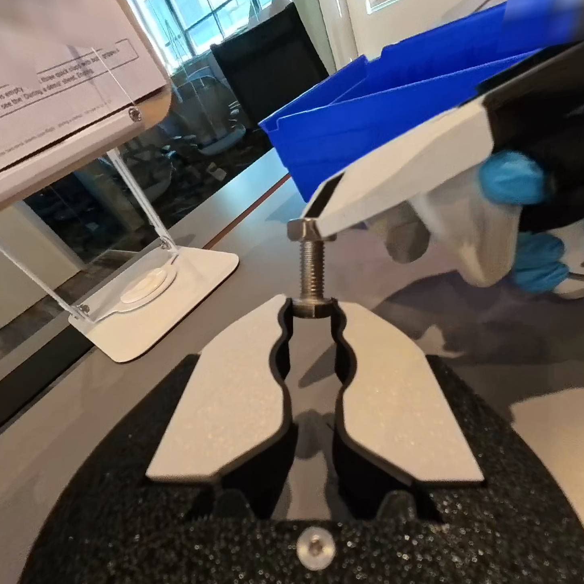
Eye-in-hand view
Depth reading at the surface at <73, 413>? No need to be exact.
~28 cm.
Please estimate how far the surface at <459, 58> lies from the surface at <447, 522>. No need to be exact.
~48 cm.
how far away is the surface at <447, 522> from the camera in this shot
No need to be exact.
~5 cm.
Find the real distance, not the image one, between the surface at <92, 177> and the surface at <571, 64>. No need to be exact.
~408 cm.
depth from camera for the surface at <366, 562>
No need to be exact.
~4 cm.
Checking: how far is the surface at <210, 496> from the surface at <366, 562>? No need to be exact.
~3 cm.
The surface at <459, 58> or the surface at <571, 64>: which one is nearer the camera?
The surface at <571, 64>.
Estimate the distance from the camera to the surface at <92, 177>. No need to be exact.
~348 cm.
